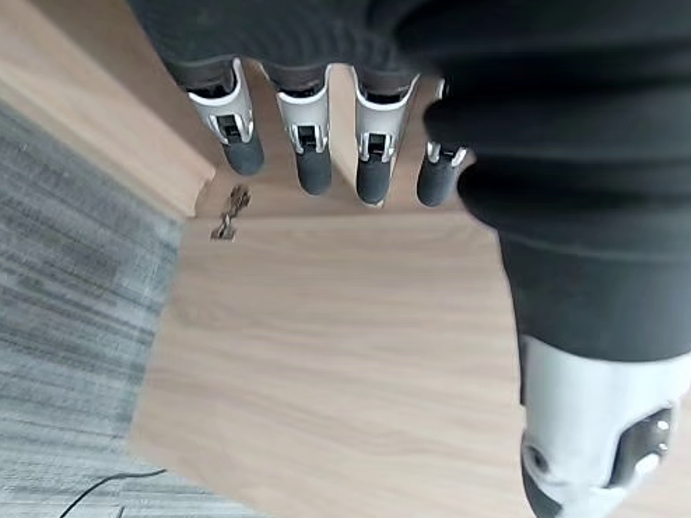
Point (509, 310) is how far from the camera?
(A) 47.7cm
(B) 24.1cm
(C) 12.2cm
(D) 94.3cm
(A)
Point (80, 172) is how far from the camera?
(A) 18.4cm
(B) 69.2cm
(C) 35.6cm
(B)
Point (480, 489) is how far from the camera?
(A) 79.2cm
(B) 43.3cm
(B)
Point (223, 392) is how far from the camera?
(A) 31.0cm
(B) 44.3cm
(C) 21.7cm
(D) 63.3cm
(D)
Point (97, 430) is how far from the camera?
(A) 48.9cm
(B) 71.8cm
(B)
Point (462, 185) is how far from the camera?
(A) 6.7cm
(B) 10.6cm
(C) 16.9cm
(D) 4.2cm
(A)
